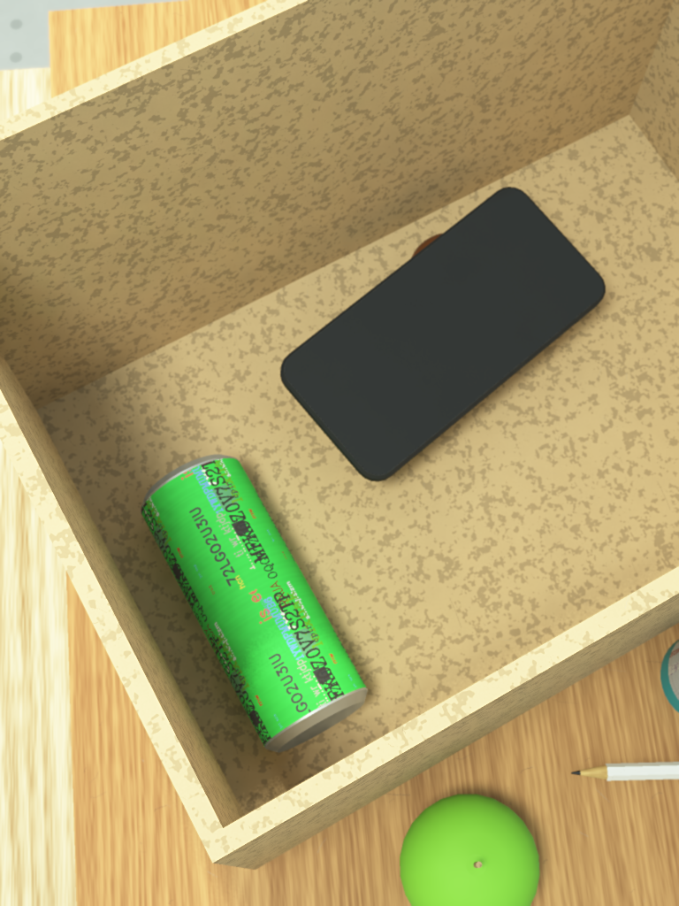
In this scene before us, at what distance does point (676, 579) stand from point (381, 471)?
0.707 feet

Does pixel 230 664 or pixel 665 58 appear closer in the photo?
pixel 230 664

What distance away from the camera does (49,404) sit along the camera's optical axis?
2.102 feet

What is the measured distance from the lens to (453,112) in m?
0.593

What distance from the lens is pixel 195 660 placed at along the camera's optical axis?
1.963 ft

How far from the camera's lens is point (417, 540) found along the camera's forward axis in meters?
0.619

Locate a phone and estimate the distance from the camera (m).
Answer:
(441, 333), 0.604 m

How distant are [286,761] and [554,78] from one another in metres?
0.357

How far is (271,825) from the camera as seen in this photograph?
36.6cm

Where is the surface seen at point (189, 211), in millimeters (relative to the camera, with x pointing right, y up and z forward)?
(-66, 107, 548)

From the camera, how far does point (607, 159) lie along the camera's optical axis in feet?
2.265

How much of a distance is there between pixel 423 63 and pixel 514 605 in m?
0.258

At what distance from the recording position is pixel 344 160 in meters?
0.579

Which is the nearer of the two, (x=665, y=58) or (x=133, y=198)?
(x=133, y=198)

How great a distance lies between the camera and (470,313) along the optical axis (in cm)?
60.7

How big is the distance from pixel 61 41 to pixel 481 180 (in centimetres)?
25.7

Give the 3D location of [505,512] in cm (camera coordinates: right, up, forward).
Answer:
(8.3, -3.0, 62.4)

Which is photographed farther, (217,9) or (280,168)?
(217,9)
